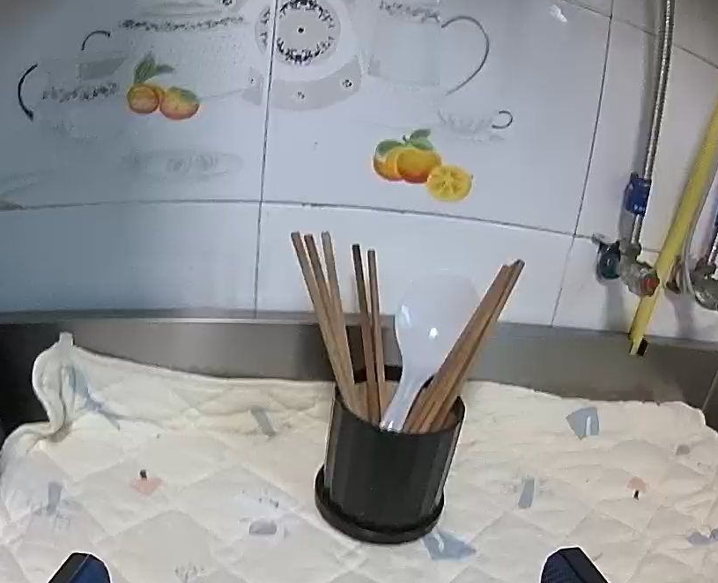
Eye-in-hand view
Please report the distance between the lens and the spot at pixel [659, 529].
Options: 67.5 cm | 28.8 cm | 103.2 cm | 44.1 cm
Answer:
44.1 cm
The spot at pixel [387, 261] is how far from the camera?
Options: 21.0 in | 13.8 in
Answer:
21.0 in
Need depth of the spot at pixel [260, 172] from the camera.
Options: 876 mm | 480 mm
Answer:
480 mm
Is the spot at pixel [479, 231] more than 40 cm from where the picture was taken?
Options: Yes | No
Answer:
Yes
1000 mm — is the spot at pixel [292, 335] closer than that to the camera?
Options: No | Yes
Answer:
Yes
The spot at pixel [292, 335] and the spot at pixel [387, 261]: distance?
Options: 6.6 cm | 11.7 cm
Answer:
11.7 cm
